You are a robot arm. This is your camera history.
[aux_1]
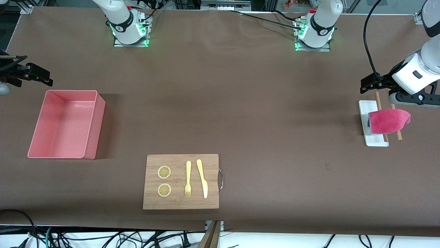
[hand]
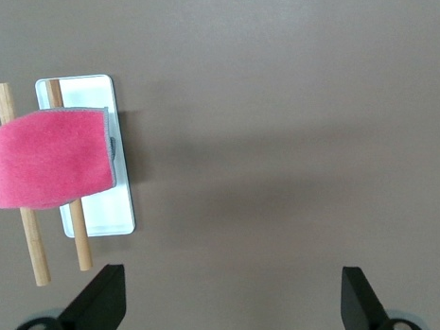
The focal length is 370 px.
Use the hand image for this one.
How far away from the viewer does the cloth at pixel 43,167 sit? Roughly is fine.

0.37 m

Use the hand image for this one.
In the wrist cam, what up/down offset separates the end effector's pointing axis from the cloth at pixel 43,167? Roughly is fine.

up by 0.01 m

